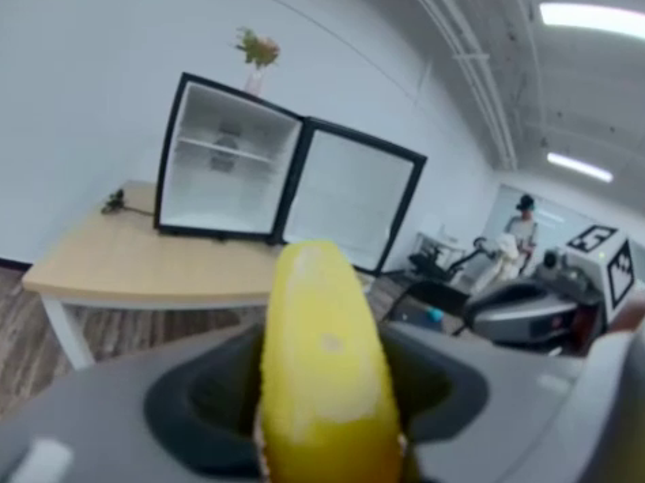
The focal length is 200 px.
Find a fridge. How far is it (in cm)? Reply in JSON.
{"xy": [248, 168], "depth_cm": 82.4}
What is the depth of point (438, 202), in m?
2.758
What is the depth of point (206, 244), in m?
0.616
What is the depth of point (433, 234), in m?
2.879
